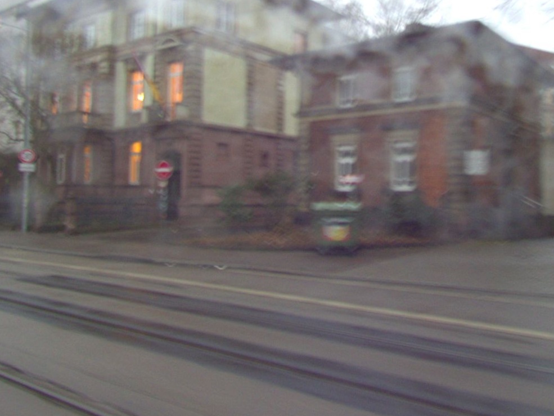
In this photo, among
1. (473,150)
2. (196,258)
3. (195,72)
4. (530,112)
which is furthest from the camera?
(195,72)

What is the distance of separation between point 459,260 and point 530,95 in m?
14.1

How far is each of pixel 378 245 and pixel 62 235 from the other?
14524mm

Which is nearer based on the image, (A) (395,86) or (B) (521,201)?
(B) (521,201)

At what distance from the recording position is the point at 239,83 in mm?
29590

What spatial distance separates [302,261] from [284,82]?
64.8ft

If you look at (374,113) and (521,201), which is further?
(374,113)

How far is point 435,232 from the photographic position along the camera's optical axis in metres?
17.6

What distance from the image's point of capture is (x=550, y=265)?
495 inches

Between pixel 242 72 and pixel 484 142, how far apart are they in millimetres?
14238

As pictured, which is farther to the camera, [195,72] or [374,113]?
[195,72]

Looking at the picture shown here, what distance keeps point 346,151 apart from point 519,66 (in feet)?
27.9

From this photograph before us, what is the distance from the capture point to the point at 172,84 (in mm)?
29034

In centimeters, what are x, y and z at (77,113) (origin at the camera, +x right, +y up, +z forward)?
(-1054, 490, 3060)

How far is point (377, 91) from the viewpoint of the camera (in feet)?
69.8

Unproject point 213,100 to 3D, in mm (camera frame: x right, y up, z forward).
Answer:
(-3143, 5238, 28250)

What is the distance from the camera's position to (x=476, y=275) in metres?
11.6

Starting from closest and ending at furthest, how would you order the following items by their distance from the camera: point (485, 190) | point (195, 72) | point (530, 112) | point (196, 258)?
1. point (196, 258)
2. point (485, 190)
3. point (530, 112)
4. point (195, 72)

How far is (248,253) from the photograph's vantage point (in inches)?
646

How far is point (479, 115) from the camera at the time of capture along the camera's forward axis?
788 inches

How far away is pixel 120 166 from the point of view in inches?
1238

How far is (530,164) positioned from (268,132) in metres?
13.9

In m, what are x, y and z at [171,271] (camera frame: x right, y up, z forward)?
(-2.38, -1.39, 13.11)
